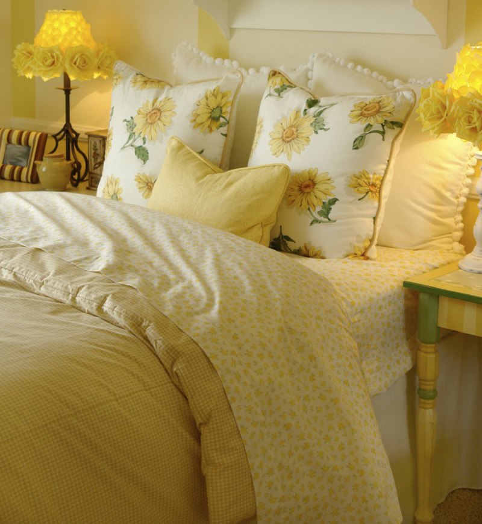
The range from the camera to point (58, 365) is 2.50 meters.
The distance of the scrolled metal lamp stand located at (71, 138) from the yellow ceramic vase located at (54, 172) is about 0.26 meters.
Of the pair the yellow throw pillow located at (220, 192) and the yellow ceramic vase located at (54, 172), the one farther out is the yellow ceramic vase.
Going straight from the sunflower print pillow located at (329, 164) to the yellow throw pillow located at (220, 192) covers 0.32 meters.
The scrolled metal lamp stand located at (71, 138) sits 4.39 meters from the camera.
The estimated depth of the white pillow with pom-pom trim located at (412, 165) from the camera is 3.34 meters.
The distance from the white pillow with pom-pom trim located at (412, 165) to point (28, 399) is 1.44 meters.
